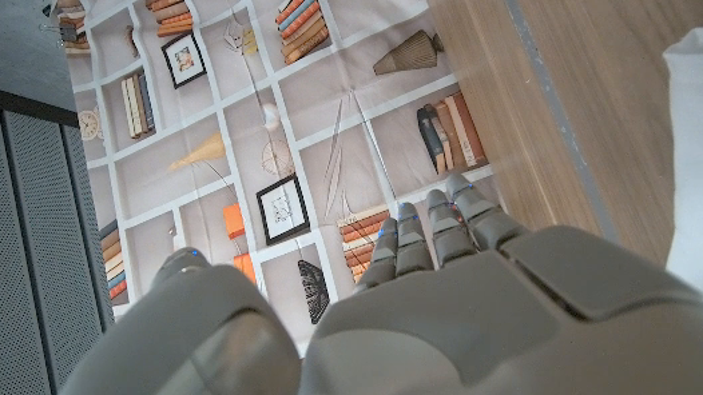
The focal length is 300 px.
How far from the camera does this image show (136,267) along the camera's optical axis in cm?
68.2

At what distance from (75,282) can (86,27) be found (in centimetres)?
93.7

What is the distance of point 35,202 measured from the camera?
1224mm

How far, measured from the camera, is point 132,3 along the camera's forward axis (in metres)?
0.787

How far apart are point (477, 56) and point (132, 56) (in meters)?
0.815

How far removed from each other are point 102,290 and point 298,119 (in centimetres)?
130.2

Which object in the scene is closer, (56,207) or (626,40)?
(626,40)

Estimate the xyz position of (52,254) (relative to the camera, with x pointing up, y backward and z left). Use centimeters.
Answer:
(-20.3, -121.7, 115.5)

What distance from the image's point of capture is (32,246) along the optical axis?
1169 millimetres

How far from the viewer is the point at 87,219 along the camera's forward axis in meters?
1.375

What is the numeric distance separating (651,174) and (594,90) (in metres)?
0.065

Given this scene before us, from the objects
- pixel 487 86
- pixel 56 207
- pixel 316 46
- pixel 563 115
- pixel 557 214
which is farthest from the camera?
pixel 56 207

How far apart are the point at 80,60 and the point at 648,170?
1134 mm

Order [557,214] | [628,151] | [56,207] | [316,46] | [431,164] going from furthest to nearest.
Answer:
[56,207] > [316,46] > [431,164] > [557,214] > [628,151]

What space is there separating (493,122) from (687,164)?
0.965 feet

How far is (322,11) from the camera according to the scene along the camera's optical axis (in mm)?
622

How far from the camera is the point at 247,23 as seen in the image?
676 mm

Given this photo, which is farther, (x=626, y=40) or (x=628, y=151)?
(x=628, y=151)

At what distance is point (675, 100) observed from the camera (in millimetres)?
133

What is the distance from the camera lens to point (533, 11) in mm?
241

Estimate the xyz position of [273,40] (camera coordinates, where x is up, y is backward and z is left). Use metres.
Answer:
(0.310, -0.649, 0.167)

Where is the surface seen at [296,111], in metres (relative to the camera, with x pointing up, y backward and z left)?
(0.162, -0.617, 0.113)

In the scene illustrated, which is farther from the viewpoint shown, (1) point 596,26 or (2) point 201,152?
(2) point 201,152
